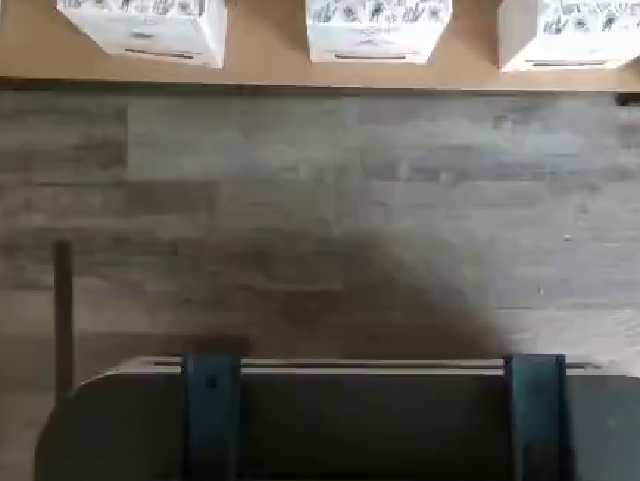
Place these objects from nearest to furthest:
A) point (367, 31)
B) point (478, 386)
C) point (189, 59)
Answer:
point (478, 386) < point (367, 31) < point (189, 59)

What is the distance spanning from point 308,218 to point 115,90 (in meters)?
0.265

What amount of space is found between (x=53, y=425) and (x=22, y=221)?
1.299 ft

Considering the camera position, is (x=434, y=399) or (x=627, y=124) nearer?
(x=434, y=399)

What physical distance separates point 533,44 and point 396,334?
36.9cm

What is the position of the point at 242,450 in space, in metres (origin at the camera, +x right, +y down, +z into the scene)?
(-0.059, 0.159, 0.671)

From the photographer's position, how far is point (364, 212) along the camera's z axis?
39.60 inches

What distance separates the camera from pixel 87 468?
675 mm

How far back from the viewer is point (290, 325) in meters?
1.007

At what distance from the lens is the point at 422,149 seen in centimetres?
100.5

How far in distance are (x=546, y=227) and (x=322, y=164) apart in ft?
0.857

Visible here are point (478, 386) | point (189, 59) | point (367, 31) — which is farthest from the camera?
point (189, 59)

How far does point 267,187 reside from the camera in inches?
39.70

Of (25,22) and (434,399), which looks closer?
(434,399)

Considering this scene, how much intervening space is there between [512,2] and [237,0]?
287mm

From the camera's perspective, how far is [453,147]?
1.004 metres

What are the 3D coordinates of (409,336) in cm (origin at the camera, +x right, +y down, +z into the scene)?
(10.2, 10.8, 100.6)

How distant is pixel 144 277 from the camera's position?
100.9cm

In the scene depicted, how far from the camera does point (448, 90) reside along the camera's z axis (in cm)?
100.5

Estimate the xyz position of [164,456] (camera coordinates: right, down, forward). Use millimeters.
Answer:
(-118, 164, 673)

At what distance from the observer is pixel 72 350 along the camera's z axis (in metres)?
1.011

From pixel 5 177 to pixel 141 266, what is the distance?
0.612 ft

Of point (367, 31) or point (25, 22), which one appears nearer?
point (367, 31)
